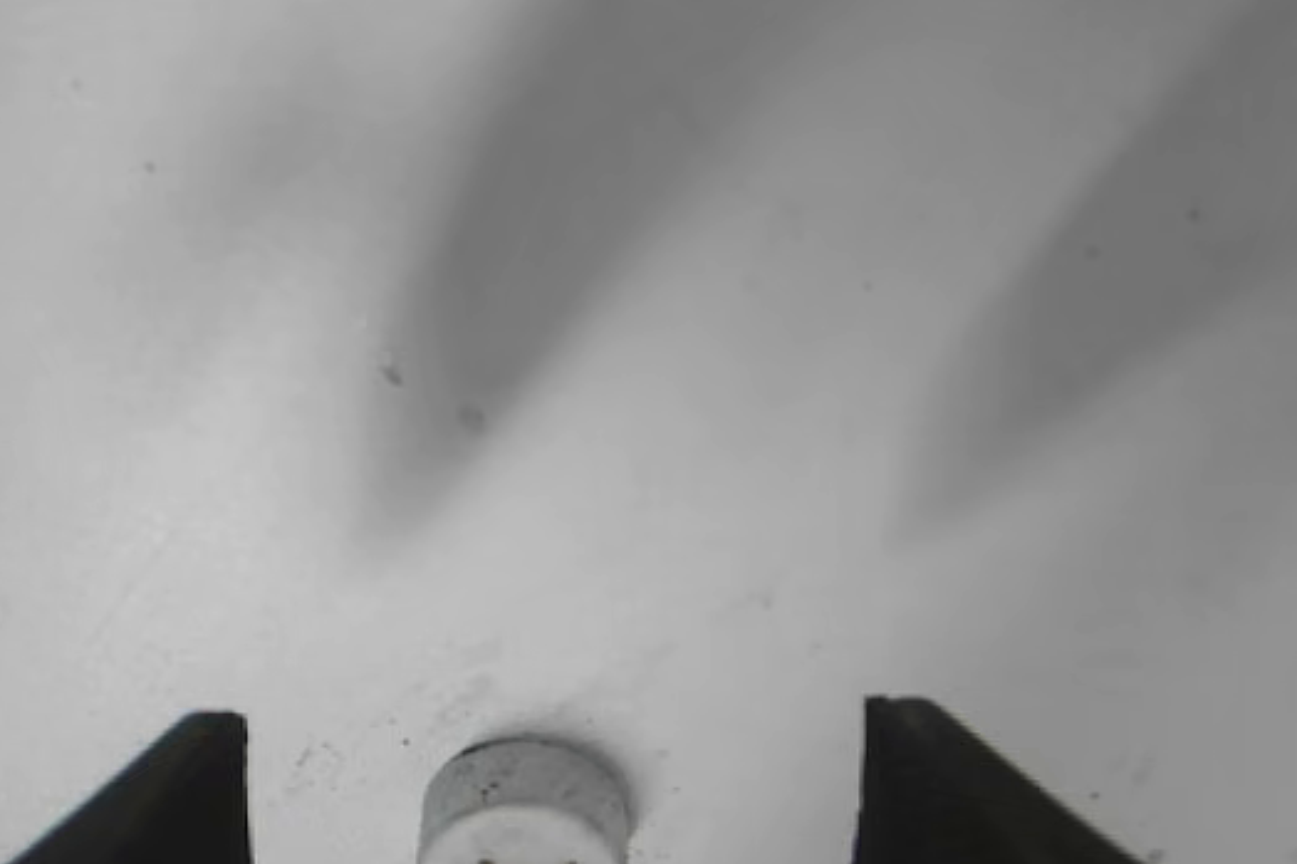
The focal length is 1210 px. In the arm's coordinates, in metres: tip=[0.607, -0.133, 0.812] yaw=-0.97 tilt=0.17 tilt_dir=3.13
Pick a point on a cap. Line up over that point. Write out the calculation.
Cap: at (528, 845)
Going straight down, the gripper lands at: (583, 578)
Gap right in the picture ≈ -0.005 m
Gap up in the picture ≈ -0.036 m
Picture right, in the arm's axes = (cos(yaw), sin(yaw)) = (cos(-0.97), sin(-0.97)) = (0.565, -0.825)
Picture up, in the arm's axes = (-sin(yaw), cos(yaw)) = (0.825, 0.565)
Move = gap right × picture right + gap up × picture up = -0.005 × (0.565, -0.825) + (-0.036) × (0.825, 0.565) = (-0.033, -0.016) m
Goal = tip + move = (0.607, -0.133) + (-0.033, -0.016) = (0.574, -0.149) m
Distance to move = √((-0.033)² + (-0.016)²) = 0.037 m
Lined up before moving (within 0.02 m)? 0.037 ≥ 0.02, so no
